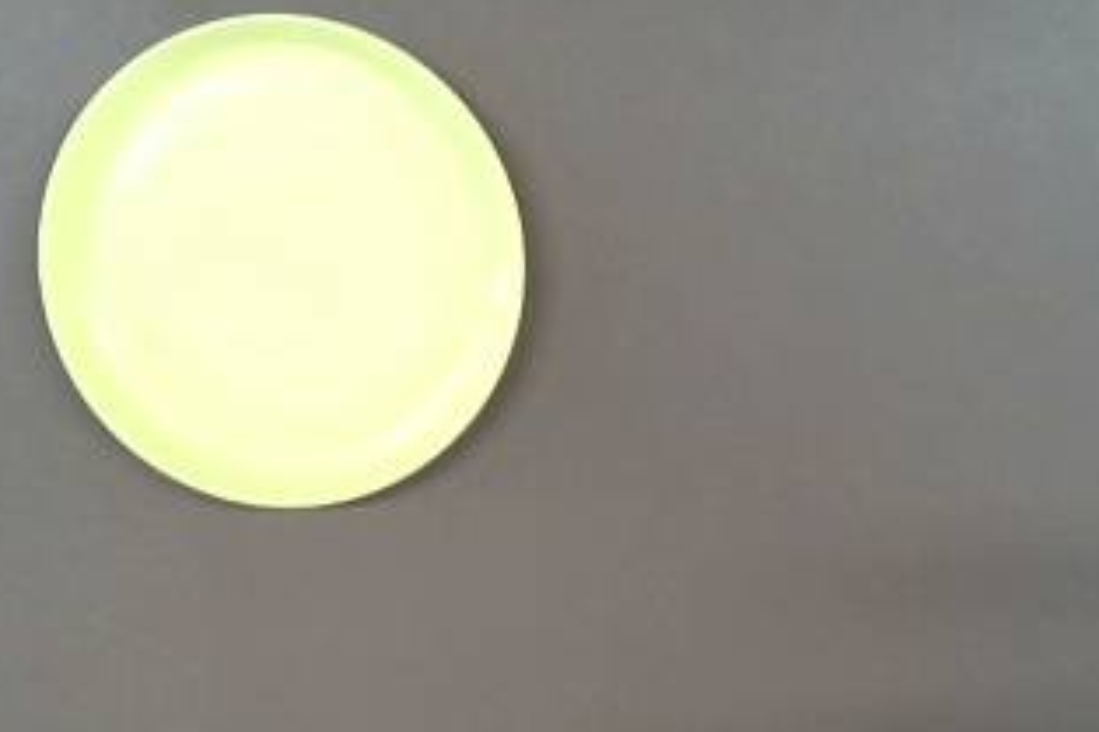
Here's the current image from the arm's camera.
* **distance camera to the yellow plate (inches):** 20.9
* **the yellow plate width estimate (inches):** 7.4
